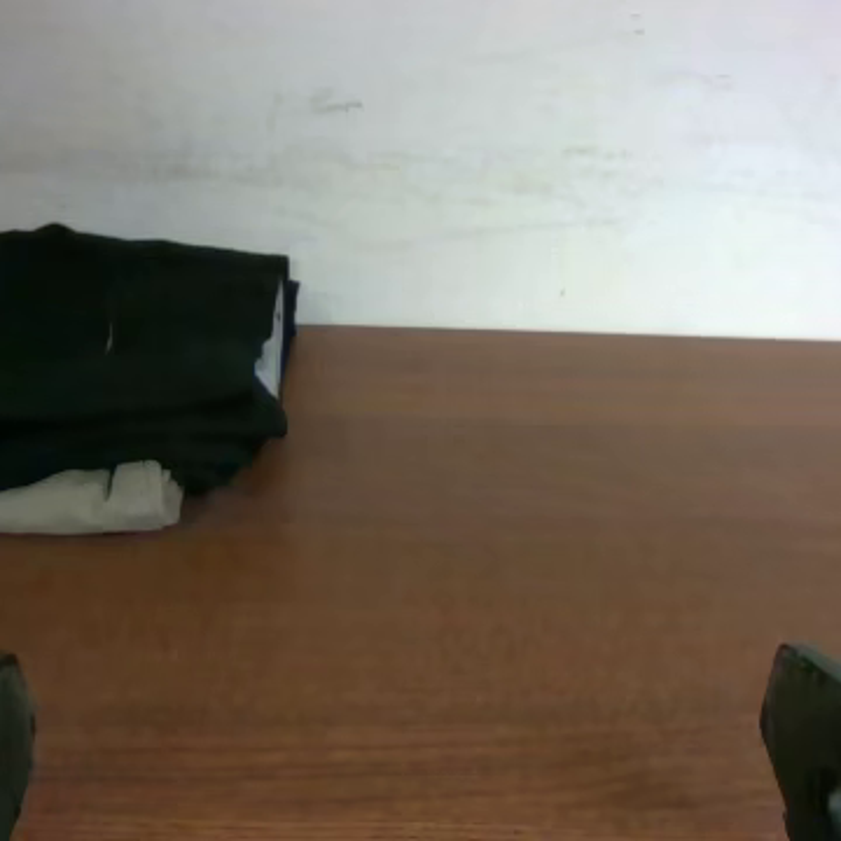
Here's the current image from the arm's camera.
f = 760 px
Question: Left/right offset of the white fabric seen at [82, 501] with respect to the end effector?
Answer: Taken left-right from the claw, the white fabric seen at [82, 501] is located 0.157 metres left.

Question: how much further forward from the jaw tips to the white fabric seen at [82, 501]
Answer: Measured along the approach axis, the fingertips are short of the white fabric seen at [82, 501] by 0.244 metres.

